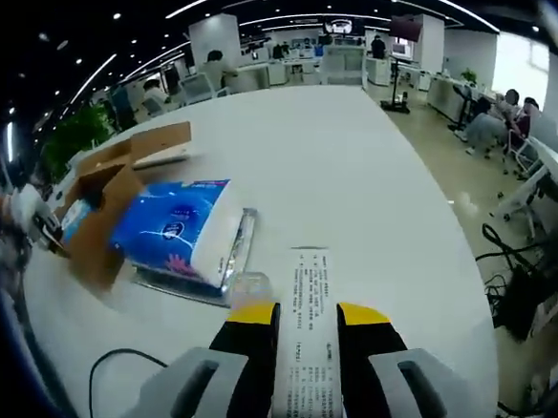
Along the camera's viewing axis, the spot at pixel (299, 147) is 0.34m out.
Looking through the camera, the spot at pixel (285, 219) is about 0.23m away.
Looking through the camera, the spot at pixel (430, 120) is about 2.42m away.
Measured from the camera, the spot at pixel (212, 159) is 0.36m away.
